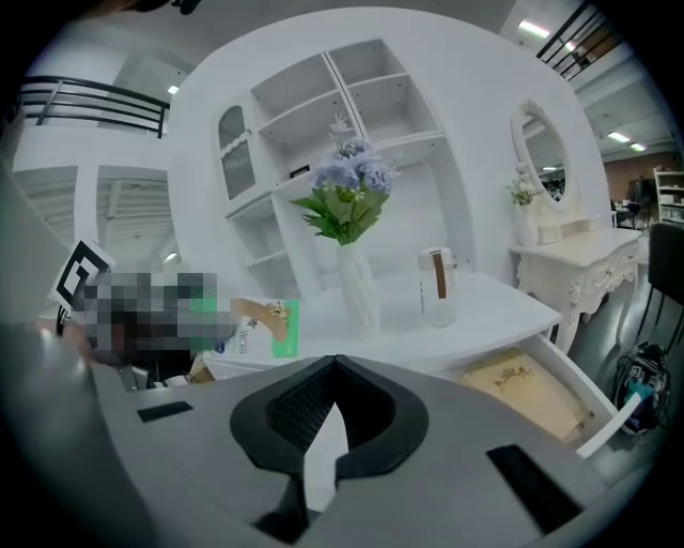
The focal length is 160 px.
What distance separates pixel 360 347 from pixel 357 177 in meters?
0.32

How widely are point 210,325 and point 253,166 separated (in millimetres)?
728

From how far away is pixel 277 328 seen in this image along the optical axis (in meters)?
0.18

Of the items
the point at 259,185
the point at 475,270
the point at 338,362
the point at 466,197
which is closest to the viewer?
the point at 338,362

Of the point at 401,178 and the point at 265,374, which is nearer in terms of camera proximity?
the point at 265,374

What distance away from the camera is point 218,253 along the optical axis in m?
1.00

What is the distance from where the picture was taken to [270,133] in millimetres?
586

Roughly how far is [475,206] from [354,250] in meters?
0.51

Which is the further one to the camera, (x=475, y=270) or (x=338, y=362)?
(x=475, y=270)

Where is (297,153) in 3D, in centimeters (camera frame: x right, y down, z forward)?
(-22.6, -67.0, 75.5)

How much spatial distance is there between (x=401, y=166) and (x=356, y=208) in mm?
647

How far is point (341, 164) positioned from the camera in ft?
0.66

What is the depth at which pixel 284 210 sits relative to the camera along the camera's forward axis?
26.37 inches

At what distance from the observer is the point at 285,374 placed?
7.7 centimetres

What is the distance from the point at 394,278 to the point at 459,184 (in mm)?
464

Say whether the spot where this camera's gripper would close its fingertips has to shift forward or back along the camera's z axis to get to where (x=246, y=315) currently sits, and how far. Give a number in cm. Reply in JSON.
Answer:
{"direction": "forward", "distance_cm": 5.8}

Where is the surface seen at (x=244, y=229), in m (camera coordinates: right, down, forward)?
(-0.495, -0.238, 0.761)

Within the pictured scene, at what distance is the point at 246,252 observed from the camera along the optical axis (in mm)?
760

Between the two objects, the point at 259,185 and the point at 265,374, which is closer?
the point at 265,374

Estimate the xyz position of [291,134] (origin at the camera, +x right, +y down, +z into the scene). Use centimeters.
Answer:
(-23.7, -70.4, 64.1)

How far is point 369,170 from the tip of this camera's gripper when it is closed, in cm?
22.9

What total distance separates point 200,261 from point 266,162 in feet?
3.35

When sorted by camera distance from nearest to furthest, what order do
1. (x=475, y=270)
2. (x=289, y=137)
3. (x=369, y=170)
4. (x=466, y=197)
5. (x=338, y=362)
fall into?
(x=338, y=362) → (x=369, y=170) → (x=466, y=197) → (x=475, y=270) → (x=289, y=137)

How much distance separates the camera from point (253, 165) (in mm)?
575

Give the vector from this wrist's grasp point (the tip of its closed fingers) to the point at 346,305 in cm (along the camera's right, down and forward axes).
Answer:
(2.4, 1.1, 22.7)

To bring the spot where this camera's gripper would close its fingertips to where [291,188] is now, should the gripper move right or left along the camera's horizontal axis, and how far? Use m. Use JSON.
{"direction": "left", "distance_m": 0.197}

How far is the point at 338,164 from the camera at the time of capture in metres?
0.20
